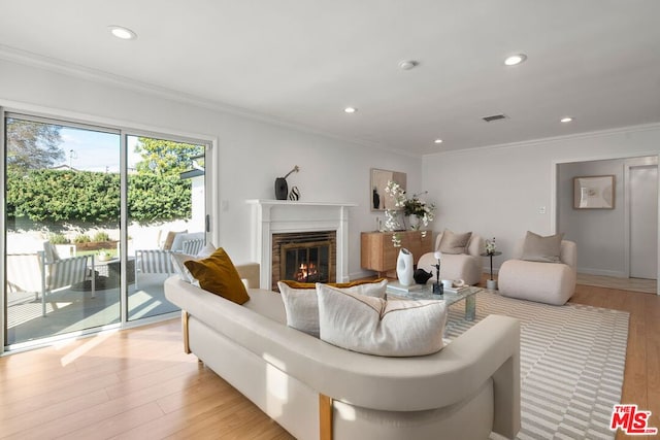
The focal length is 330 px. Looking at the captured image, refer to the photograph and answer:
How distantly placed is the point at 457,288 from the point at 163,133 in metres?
3.49

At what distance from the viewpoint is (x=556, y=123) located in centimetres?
455

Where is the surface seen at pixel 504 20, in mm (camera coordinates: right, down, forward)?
(1127, -1290, 2098)

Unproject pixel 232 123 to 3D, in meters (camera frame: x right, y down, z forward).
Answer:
(-1.20, -1.20, 4.01)

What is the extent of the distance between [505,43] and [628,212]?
17.0ft

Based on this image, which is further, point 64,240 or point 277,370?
point 64,240

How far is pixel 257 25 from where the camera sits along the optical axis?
2189 millimetres

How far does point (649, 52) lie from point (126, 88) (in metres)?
4.49

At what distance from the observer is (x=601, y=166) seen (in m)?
5.88

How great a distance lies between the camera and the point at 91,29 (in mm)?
2254

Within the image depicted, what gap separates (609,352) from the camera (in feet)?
8.82

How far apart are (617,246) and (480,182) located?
8.36 feet

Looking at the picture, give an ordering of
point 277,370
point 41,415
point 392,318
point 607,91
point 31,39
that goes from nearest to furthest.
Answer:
point 392,318
point 277,370
point 41,415
point 31,39
point 607,91

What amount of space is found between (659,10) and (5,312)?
5206 mm

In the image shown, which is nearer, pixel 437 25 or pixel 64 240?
pixel 437 25

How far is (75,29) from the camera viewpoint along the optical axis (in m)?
2.25

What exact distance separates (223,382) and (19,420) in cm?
109

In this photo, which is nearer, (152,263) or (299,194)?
(152,263)

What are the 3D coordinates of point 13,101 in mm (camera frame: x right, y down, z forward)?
(-2541, -954, 2615)

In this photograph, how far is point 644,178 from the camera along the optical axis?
18.1 ft

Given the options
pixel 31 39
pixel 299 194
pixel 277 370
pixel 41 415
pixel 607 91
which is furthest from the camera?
pixel 299 194

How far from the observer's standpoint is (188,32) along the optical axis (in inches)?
89.9

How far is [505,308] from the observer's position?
391 cm
